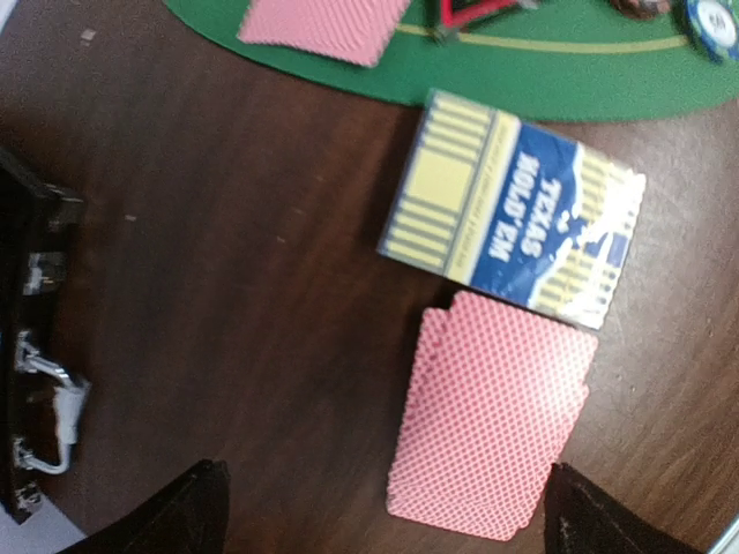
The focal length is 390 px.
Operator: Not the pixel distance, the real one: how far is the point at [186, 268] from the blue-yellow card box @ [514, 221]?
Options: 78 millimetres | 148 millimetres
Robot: 148 millimetres
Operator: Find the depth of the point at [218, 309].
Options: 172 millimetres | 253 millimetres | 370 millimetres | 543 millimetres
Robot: 172 millimetres
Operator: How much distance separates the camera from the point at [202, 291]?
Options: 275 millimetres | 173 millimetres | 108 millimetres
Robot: 173 millimetres
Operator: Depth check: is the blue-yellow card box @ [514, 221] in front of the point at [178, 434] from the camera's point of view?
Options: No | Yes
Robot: Yes
